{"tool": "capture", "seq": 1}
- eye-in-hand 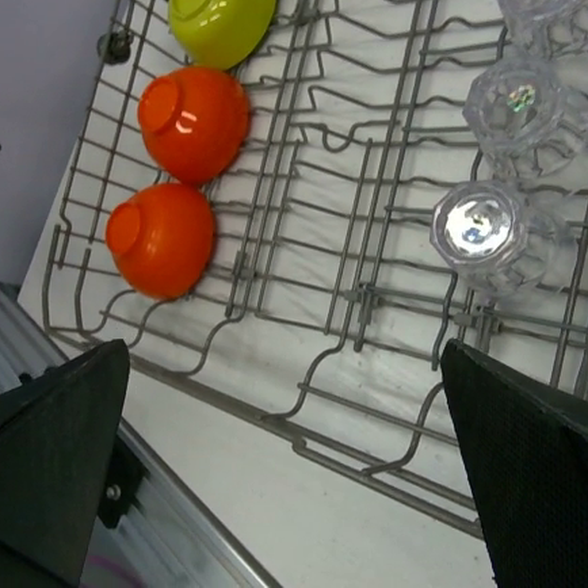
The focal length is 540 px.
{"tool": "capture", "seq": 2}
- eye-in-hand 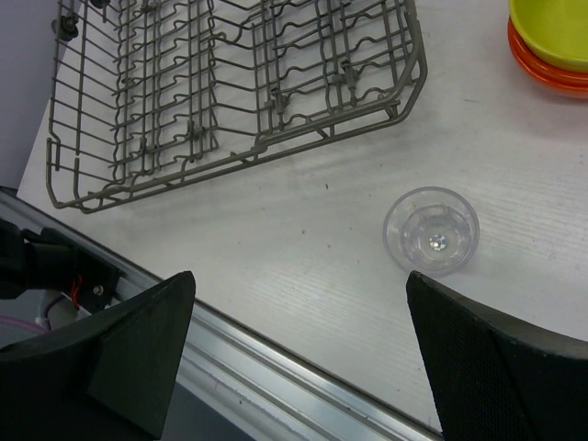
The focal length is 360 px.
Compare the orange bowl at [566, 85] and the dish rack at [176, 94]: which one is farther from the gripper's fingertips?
The dish rack.
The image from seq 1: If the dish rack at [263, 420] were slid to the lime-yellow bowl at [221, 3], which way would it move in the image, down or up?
Up.
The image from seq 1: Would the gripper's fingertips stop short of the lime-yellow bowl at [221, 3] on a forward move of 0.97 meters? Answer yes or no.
No.
